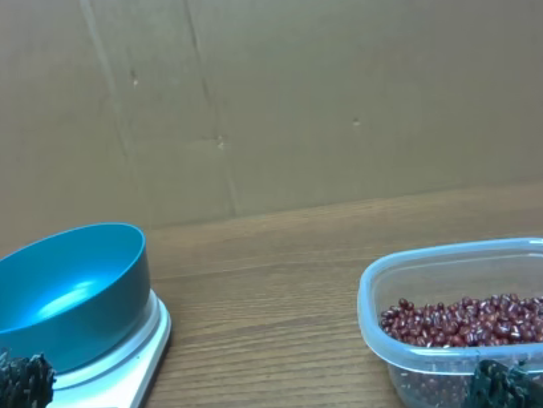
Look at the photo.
How far must you still advance to be level with the scale at (101, 390)?
About 18.2 cm.
How far in front of the tool tip does the bowl at (89, 277) sit along the tool axis, ignoring sideways offset?
About 31.0 cm.
For alignment with the scale at (101, 390), how much vertical motion in the tool frame does the gripper need?
19.1 cm down.
Need to know: does aligning with the bowl at (89, 277) require a leftward move of the jaws? Write 1 for yes and 0 for no.
1
Measure the sideways offset of the scale at (101, 390) from the jaws.
12.9 cm left.
